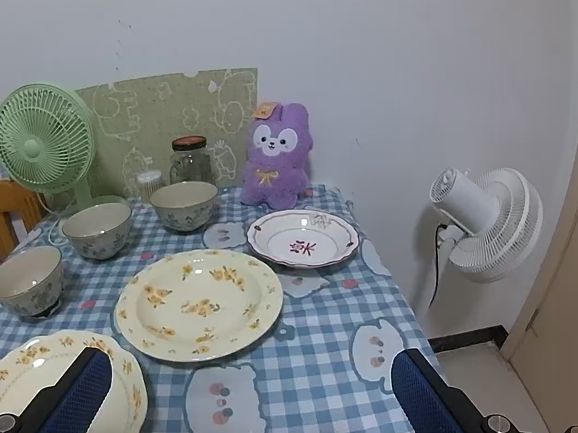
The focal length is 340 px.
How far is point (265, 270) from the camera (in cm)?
44.4
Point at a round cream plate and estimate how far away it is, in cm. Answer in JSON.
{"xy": [35, 364], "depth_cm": 32.6}
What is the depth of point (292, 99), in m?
0.67
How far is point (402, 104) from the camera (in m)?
0.67
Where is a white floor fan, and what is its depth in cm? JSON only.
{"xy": [495, 211], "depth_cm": 59.9}
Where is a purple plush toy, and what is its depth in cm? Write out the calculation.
Pixel: (279, 145)
Endpoints: (247, 151), (306, 159)
Apparent span = sqrt((306 - 247)^2 + (159 - 151)^2) = 60 px
Real span: about 11.8 cm
Distance = focal length * real span / apparent span = 340 * 11.8 / 60 = 66.9 cm
